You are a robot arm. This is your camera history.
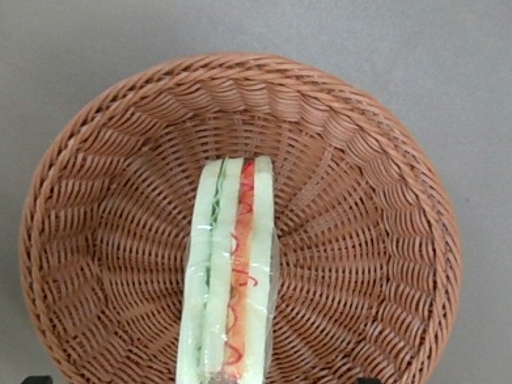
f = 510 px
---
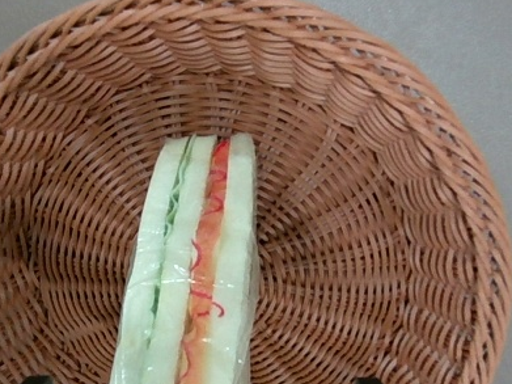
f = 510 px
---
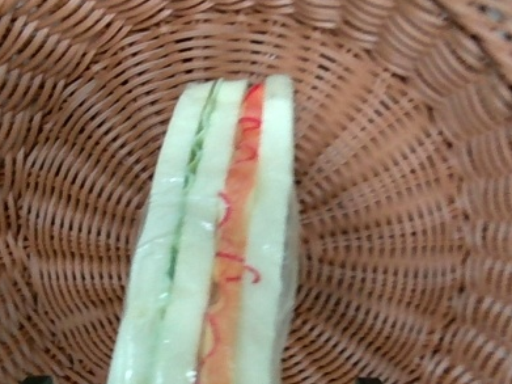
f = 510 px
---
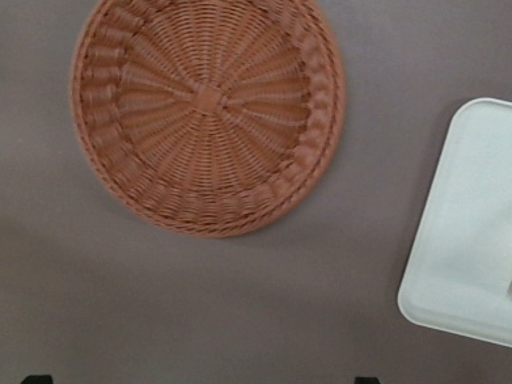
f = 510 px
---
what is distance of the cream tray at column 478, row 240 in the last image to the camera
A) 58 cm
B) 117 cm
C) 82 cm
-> A)
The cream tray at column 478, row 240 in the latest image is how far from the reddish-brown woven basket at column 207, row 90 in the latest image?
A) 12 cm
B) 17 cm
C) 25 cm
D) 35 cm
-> D)
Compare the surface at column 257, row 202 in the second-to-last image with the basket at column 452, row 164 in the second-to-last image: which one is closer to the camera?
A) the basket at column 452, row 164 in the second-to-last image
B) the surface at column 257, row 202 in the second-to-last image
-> B)
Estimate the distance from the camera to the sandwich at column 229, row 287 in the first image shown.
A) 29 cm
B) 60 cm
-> A)
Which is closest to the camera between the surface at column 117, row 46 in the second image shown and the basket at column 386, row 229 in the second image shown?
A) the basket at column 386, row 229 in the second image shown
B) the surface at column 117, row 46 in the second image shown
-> B)
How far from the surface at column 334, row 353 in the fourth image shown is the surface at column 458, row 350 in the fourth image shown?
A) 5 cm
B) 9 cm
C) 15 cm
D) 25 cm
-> C)
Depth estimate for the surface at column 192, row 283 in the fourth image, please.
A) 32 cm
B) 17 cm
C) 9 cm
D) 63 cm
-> D)
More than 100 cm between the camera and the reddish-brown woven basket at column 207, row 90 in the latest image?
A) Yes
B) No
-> B)
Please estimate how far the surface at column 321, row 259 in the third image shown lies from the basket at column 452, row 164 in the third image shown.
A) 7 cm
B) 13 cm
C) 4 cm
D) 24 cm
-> A)
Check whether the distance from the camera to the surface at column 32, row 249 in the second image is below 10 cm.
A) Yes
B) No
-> B)
